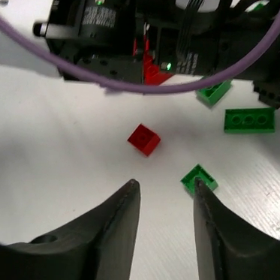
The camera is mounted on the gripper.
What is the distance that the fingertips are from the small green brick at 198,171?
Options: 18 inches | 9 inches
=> 9 inches
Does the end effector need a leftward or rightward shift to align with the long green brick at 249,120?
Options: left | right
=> right
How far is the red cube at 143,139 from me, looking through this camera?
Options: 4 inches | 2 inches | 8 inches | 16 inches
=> 16 inches
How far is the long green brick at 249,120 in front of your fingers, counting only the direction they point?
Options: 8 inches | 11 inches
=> 8 inches
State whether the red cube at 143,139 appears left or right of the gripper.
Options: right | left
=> left
